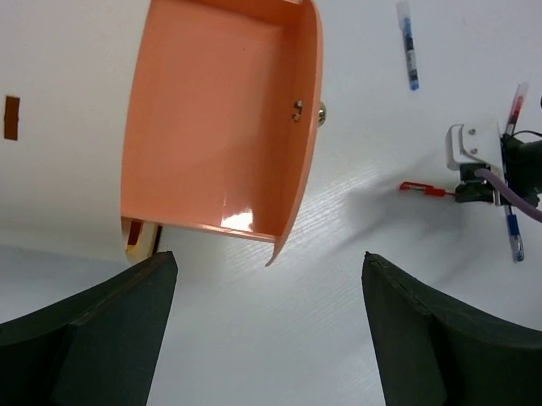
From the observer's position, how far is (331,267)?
0.471m

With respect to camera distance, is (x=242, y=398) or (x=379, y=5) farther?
(x=379, y=5)

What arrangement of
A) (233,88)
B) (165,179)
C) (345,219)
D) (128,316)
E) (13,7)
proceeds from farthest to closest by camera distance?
(345,219)
(233,88)
(165,179)
(13,7)
(128,316)

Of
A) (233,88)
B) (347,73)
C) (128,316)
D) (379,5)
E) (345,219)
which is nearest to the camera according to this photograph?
(128,316)

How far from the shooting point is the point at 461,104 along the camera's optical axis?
0.567m

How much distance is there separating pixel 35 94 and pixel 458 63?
0.574 m

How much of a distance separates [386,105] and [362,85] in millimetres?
43

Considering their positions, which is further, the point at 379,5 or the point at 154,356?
the point at 379,5

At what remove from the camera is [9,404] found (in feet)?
0.203

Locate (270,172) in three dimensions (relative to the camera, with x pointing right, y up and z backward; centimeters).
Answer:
(0.0, 2.2, -29.2)

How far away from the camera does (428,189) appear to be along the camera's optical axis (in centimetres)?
51.6

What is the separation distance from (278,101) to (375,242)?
25.5 cm

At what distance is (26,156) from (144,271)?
0.132 meters

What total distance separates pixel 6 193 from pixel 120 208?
62 mm

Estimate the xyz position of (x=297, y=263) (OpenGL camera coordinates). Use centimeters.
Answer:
(3.2, -7.2, -46.4)

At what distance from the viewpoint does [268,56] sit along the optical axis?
317mm

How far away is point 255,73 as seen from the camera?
0.311m

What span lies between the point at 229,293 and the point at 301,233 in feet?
0.363

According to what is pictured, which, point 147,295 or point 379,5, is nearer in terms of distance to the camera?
point 147,295

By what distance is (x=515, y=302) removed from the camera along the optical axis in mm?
511

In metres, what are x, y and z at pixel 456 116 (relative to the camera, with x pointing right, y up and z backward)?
(0.269, 0.125, -0.560)

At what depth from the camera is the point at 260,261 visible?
455 mm

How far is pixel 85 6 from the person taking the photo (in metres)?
0.213
